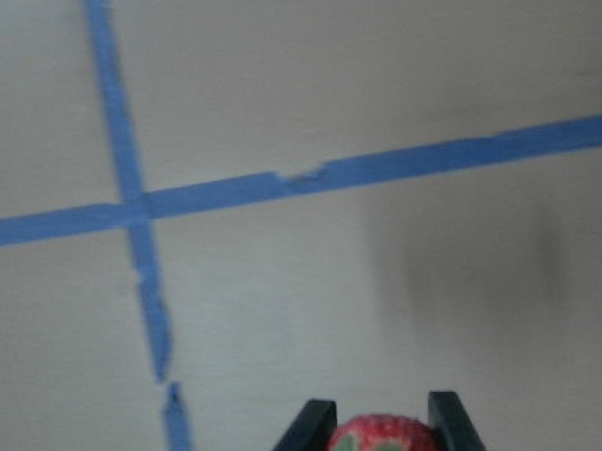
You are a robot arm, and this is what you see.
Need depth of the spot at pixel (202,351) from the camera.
0.217 m
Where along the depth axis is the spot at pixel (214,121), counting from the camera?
0.209 m
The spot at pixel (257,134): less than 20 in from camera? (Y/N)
Y
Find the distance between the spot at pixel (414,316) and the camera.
0.201 m
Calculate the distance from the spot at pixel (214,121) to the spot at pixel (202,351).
0.082 m
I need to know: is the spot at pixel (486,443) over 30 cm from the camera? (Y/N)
N
